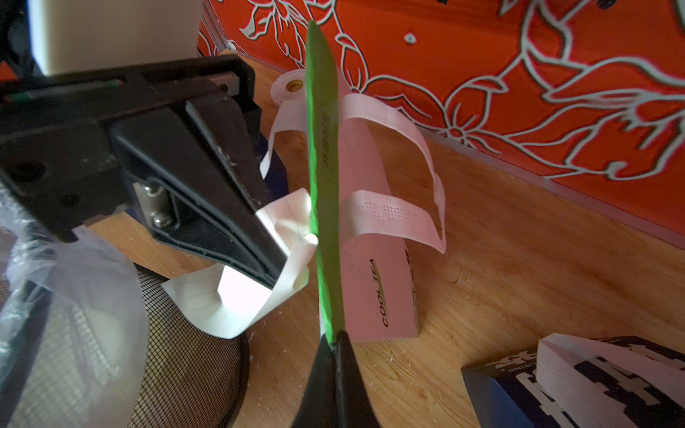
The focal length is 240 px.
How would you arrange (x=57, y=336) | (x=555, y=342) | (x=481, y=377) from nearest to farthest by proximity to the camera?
(x=57, y=336) < (x=555, y=342) < (x=481, y=377)

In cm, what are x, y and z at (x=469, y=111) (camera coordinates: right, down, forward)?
(22.8, -15.3, 40.5)

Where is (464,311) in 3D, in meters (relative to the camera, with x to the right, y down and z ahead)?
(0.170, 0.126, 0.315)

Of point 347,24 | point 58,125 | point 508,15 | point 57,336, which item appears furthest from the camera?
point 347,24

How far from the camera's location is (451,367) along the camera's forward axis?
291mm

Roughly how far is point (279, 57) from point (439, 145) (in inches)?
18.55

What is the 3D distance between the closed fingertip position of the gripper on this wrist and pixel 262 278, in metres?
0.041

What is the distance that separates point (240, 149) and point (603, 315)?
435 millimetres

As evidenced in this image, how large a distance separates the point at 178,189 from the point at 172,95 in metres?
0.038

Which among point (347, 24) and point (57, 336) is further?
point (347, 24)

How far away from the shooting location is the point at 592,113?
0.303 metres

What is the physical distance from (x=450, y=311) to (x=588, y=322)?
15.5 cm

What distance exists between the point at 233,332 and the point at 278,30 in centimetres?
64.4

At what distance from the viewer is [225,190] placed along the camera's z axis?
0.304 ft

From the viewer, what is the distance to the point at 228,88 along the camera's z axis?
127 mm

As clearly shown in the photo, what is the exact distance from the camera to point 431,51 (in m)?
0.377

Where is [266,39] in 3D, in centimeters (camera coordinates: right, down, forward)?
(-17.7, -40.6, 61.8)

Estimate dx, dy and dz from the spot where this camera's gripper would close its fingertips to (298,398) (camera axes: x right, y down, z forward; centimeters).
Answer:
(-4.6, 17.1, 20.5)

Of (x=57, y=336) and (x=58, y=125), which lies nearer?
(x=58, y=125)

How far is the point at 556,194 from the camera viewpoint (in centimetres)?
37.9

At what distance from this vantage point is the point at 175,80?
115mm

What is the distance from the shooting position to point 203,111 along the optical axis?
0.324 feet

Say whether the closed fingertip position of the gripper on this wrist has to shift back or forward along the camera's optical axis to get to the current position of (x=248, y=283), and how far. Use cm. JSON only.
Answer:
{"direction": "forward", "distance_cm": 2.0}

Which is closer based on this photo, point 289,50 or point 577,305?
point 577,305

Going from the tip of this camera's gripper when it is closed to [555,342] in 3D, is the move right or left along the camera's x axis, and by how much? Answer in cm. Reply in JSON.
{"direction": "right", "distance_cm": 18.6}

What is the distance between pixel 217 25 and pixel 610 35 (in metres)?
0.853

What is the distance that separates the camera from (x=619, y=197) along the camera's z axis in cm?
34.7
